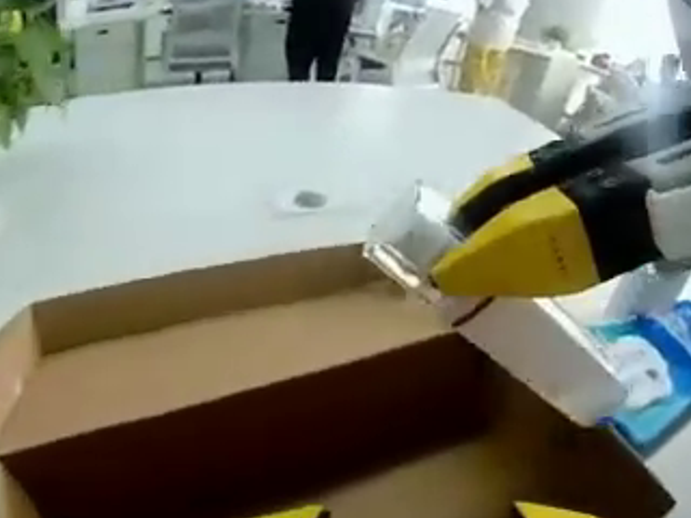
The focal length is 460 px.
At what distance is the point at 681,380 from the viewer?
1.021 ft

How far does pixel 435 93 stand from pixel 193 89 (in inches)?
23.34

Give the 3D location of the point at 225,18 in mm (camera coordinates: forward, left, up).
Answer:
(2647, 839, 1585)

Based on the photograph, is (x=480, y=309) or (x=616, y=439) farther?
(x=616, y=439)

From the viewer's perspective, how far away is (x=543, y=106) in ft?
12.843

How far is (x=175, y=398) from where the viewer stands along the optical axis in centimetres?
19.9

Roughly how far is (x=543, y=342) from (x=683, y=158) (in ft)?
0.260

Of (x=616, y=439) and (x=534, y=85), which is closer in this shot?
(x=616, y=439)

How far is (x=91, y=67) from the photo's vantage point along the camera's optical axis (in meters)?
2.426

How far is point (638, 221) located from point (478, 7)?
284.1cm

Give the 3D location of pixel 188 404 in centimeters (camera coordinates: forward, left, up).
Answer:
(19.1, 7.3, -6.3)

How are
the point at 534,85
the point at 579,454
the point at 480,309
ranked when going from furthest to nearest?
1. the point at 534,85
2. the point at 579,454
3. the point at 480,309

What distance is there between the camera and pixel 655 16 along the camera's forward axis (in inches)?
142.97

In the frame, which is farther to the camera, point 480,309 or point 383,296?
point 383,296

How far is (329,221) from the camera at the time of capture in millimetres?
505

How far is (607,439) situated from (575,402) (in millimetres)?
70

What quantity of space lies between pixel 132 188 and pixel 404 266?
48.9cm

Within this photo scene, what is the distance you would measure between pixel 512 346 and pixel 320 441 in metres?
0.138

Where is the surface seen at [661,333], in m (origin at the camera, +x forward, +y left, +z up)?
(0.350, -0.296, -0.065)

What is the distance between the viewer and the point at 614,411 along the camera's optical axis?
0.505ft

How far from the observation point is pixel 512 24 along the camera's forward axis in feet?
7.772

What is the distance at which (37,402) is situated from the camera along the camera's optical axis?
0.199 metres

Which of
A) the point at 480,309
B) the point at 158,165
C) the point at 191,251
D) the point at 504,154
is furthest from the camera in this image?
the point at 504,154
